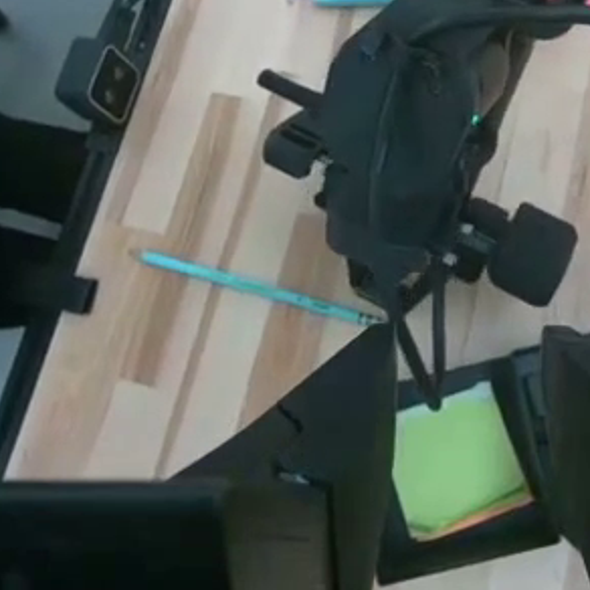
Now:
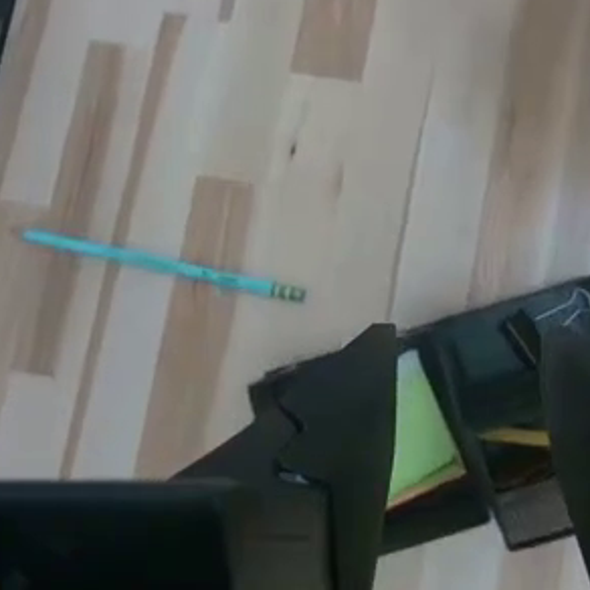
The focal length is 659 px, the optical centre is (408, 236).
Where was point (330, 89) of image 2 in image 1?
hidden
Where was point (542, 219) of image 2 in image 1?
out of view
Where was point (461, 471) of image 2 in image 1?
[529, 498]
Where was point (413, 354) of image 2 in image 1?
[485, 385]
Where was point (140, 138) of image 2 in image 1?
[249, 178]
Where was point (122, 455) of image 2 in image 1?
hidden
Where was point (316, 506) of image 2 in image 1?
on the gripper
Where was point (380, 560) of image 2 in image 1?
[447, 583]
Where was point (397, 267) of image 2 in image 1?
[473, 305]
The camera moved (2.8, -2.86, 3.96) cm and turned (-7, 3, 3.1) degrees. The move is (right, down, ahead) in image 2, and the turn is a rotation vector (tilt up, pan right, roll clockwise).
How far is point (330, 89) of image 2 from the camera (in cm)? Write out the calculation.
Match in image 1: hidden, so can't triangulate
Depth by eye ≈ 41.4 cm
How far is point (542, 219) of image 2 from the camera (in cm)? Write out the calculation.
Match in image 1: out of view, so can't triangulate
Depth by eye ≈ 40.3 cm
